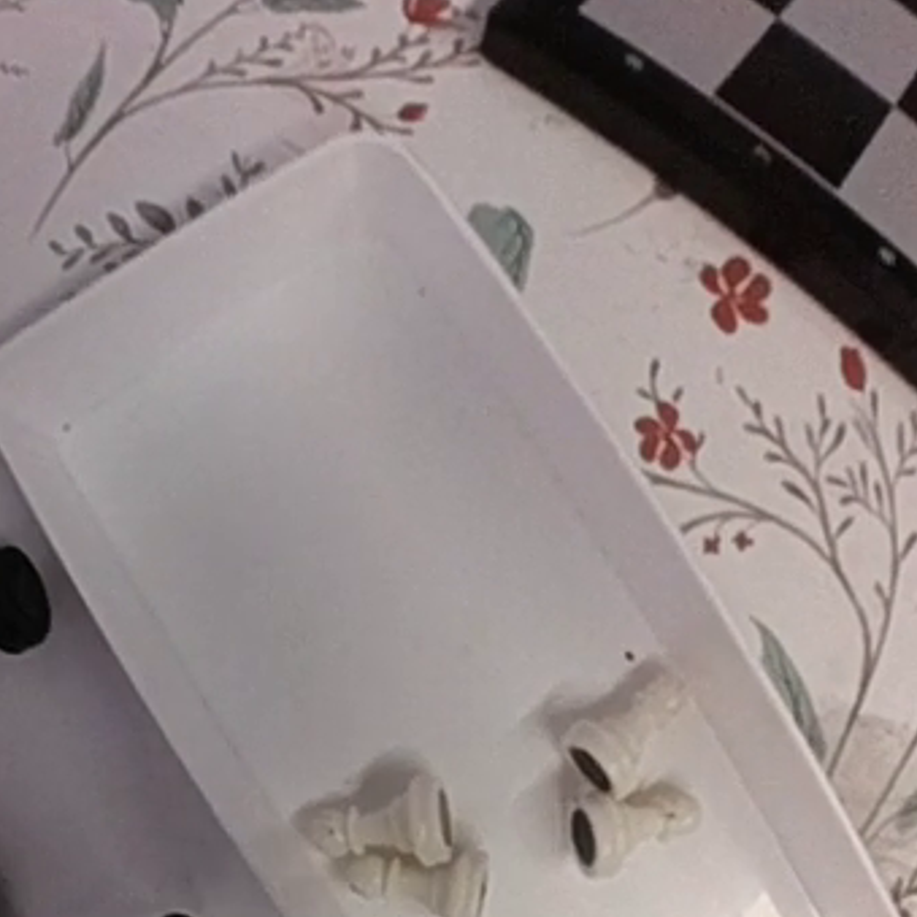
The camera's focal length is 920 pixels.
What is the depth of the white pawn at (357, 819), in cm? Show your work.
Actual span ≈ 2.6 cm
Edges: (304, 819), (450, 819)
Span in pixels = 450 - 304 = 146 px
Distance from the camera = focal length · actual span / span in pixels = 920 · 2.6 / 146 = 16.4 cm
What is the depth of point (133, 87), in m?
0.179
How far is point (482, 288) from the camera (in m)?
0.144
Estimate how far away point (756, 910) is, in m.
0.159
